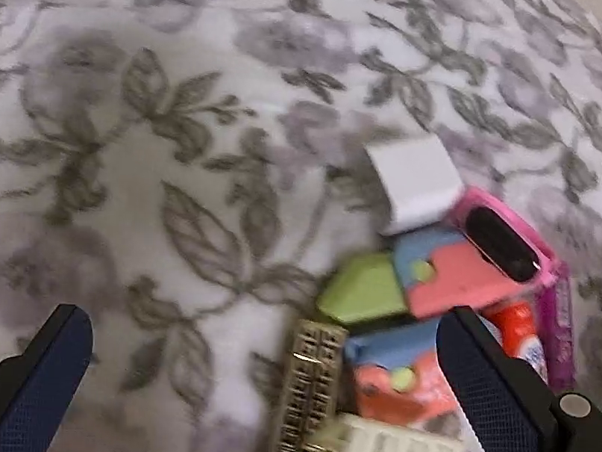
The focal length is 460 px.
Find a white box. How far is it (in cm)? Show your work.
Location: (416, 180)
Endpoints: (408, 138), (428, 225)
Size in pixels = sqrt((428 - 408)**2 + (225 - 138)**2) = 89 px
Actual size ~ 4.3 cm
Distance from the camera = focal length * actual size / size in pixels = 460 * 4.3 / 89 = 22.2 cm
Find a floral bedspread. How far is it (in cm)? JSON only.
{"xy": [55, 119], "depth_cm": 22.9}
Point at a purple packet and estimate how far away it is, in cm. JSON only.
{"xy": [559, 335], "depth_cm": 19.0}
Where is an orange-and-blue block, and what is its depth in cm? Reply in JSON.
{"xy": [394, 378], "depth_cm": 16.4}
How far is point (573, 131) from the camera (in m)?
0.268
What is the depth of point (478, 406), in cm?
8.7
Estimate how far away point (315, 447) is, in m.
0.149
